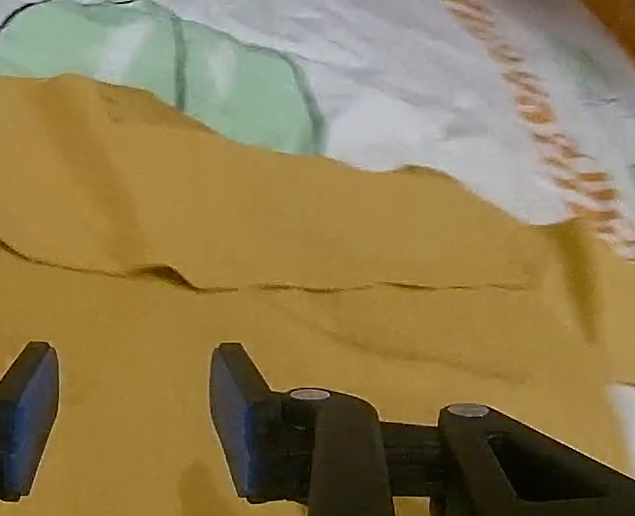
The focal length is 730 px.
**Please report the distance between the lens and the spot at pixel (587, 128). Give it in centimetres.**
75 cm or so.

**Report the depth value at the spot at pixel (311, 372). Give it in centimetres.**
It's about 32 cm away.

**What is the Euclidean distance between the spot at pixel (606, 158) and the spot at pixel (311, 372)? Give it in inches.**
The distance is about 21 in.

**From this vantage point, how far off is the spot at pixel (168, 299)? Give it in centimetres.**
About 31 cm.

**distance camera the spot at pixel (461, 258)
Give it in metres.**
Roughly 0.44 m from the viewpoint.

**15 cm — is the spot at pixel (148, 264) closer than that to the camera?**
No.

